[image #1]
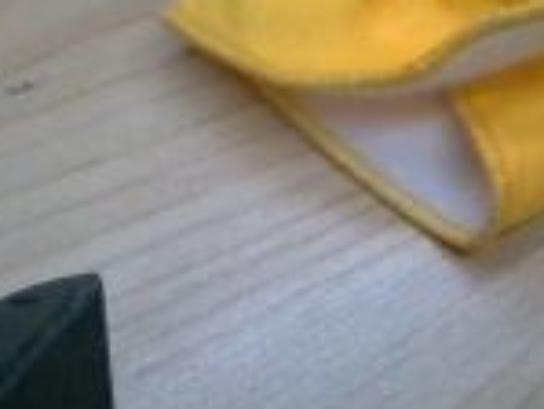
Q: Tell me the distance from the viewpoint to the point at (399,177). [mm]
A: around 135 mm
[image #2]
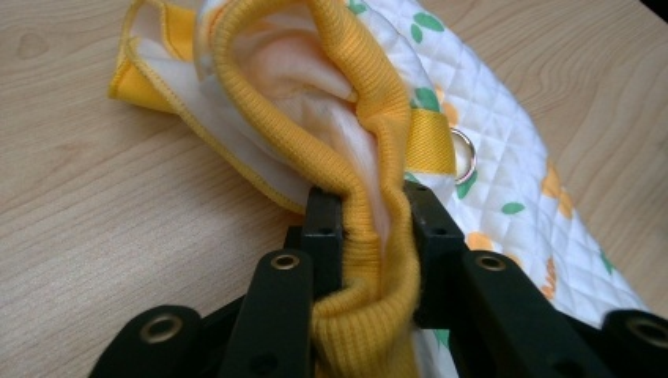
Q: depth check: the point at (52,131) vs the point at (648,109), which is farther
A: the point at (648,109)
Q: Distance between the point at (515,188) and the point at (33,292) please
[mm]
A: around 174 mm
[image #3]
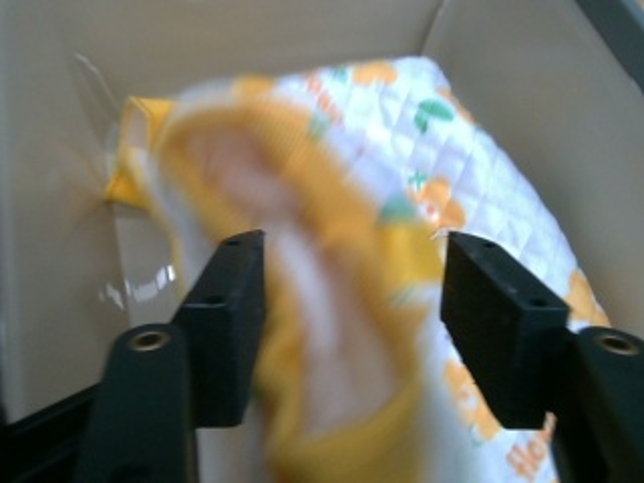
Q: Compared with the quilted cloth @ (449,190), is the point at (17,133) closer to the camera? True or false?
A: true
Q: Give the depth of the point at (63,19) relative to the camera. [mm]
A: around 154 mm
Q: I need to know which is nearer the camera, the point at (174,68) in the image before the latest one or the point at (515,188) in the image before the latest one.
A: the point at (174,68) in the image before the latest one
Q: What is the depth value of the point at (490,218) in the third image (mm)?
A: around 158 mm
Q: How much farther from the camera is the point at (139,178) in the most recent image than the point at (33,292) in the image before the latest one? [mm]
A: 60 mm
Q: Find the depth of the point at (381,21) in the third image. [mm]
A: around 205 mm
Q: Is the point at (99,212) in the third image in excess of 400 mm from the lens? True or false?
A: false
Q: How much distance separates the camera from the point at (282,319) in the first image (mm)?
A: around 121 mm
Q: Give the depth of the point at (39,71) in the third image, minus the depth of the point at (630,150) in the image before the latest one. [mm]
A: -62 mm
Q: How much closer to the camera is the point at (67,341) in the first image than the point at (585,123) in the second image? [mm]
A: 129 mm
